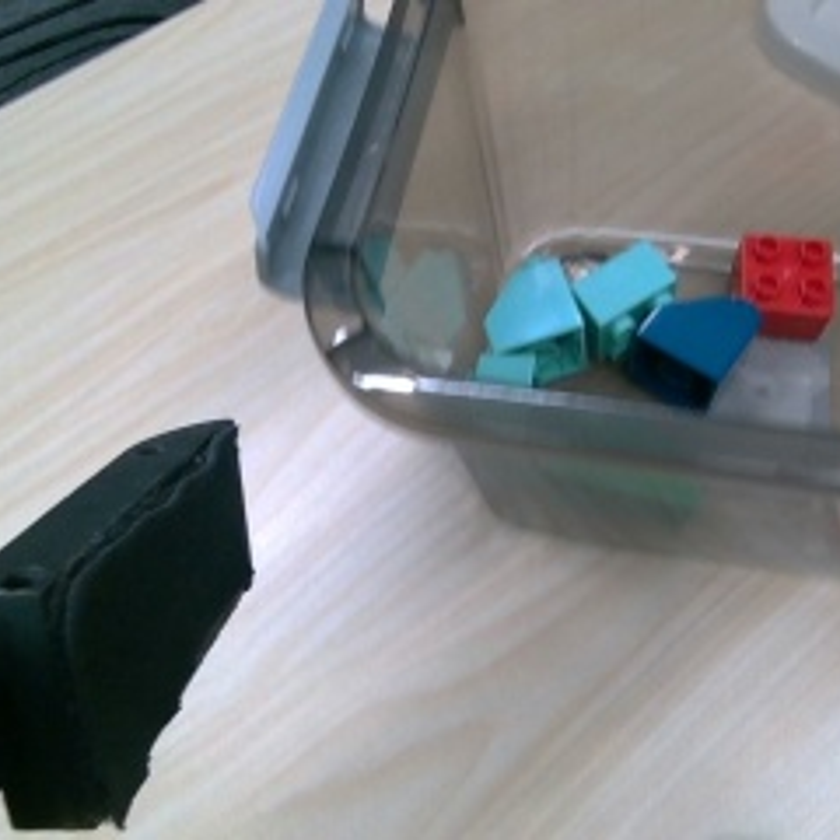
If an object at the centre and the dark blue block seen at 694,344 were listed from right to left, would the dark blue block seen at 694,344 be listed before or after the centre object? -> before
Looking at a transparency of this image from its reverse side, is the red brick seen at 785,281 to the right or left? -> left
